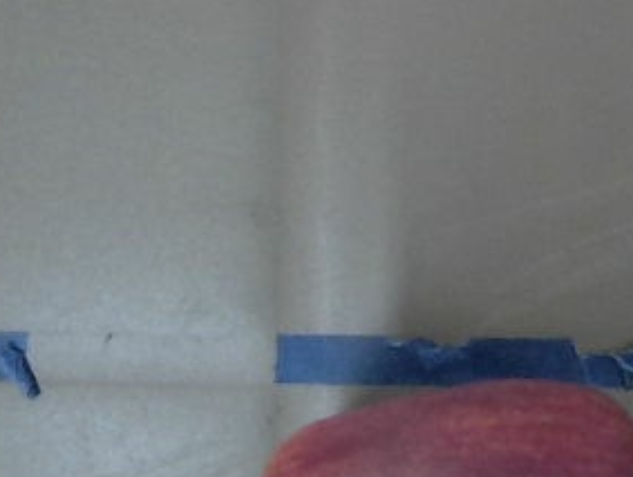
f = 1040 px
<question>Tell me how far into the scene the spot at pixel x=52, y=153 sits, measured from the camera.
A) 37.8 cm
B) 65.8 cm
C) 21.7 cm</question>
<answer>C</answer>
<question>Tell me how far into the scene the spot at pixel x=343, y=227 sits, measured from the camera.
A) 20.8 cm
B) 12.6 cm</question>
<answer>A</answer>
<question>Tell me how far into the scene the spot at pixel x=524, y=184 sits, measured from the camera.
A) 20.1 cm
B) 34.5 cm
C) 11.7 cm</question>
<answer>A</answer>
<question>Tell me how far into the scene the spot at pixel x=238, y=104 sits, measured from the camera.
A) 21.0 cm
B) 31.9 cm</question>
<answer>A</answer>
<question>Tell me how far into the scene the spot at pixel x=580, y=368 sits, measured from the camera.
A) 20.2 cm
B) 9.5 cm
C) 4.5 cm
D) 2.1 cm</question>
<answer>A</answer>
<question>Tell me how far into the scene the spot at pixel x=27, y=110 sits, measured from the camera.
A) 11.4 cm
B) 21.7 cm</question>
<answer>B</answer>
